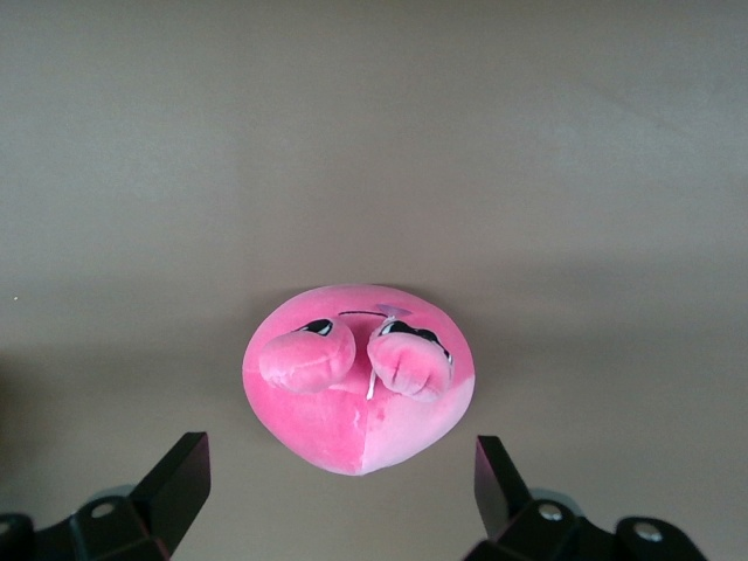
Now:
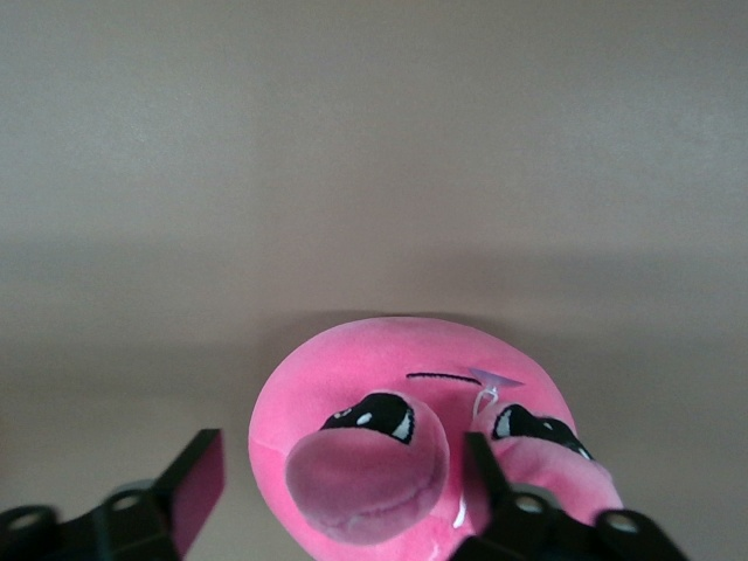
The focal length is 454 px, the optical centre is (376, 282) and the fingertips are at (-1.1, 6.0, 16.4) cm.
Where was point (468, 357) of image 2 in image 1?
[380, 301]
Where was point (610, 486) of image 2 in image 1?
[442, 359]
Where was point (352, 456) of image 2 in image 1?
[292, 340]
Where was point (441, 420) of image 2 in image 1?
[353, 333]
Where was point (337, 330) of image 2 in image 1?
[300, 295]
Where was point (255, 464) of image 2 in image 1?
[250, 389]
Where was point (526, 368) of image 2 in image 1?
[423, 312]
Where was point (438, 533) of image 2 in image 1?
[358, 404]
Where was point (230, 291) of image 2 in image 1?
[225, 278]
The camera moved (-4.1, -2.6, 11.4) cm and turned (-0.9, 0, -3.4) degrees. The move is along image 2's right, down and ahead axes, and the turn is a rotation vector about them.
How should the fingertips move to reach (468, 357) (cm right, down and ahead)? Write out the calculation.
Same point in image 1: (380, 301)
Lens distortion: small
Without the rotation = (380, 301) rotated by (0.9, 0, 3.4) degrees = (379, 294)
Disparity in x = 379 − 468 = -89 px
Pixels from centre = 379 − 376 = 3 px
Depth = (focal length × move right − pixels from centre × move ahead) ÷ disparity = (454 × (-4.1) − 3 × 11.4) ÷ (-89) = (-1861.4 − 34.2) ÷ (-89) = -1895.6 ÷ (-89) = 21.3 cm
Right of the camera = (x − centre x) × depth ÷ focal length = (468 − 376) × 21.3 ÷ 454 = 4.3 cm
Down from the camera = (y − centre y) × depth ÷ focal length = (357 − 282) × 21.3 ÷ 454 = 3.5 cm
Offset = (right, down, depth) − fingertips = (4.3, 3.5, 21.3) − (-1.1, 6.0, 16.4) = (5.4, -2.5, 4.9) cm
Between the fingers? no
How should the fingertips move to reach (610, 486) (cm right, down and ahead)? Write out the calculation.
Same point in image 1: (442, 359)
Lens distortion: small
Without the rotation = (442, 359) rotated by (0.9, 0, 3.4) degrees = (437, 355)
Disparity in x = 437 − 610 = -173 px
Pixels from centre = 437 − 376 = 61 px
Depth = (focal length × move right − pixels from centre × move ahead) ÷ disparity = (454 × (-4.1) − 61 × 11.4) ÷ (-173) = (-1861.4 − 695.4) ÷ (-173) = -2556.8 ÷ (-173) = 14.8 cm
Right of the camera ≈ 7.7 cm
Down from the camera ≈ 6.8 cm
Offset = (right, down, depth) − fingertips = (7.7, 6.8, 14.8) − (-1.1, 6.0, 16.4) = (8.8, 0.8, -1.6) cm
Between the fingers? no
